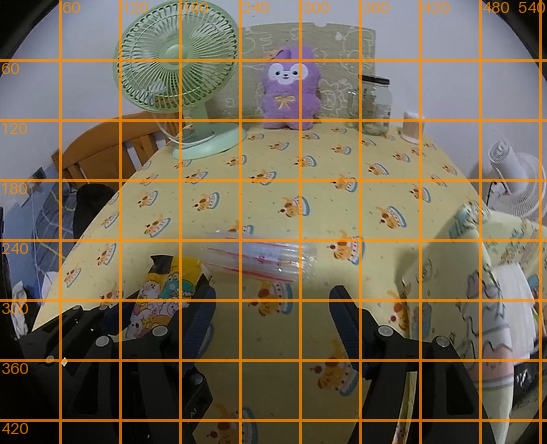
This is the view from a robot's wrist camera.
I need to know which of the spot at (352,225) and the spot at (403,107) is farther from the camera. The spot at (403,107) is further away.
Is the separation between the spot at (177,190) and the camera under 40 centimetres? yes
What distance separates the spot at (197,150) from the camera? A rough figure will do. I'd estimate 38 centimetres.
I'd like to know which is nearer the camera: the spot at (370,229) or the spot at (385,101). It's the spot at (370,229).
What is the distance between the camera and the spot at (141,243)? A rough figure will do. Maybe 23 centimetres.
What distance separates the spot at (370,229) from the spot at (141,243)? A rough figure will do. They're about 27 centimetres apart.
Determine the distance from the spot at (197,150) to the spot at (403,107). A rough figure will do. Somewhere around 54 centimetres.
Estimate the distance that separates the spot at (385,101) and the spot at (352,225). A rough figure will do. 34 centimetres
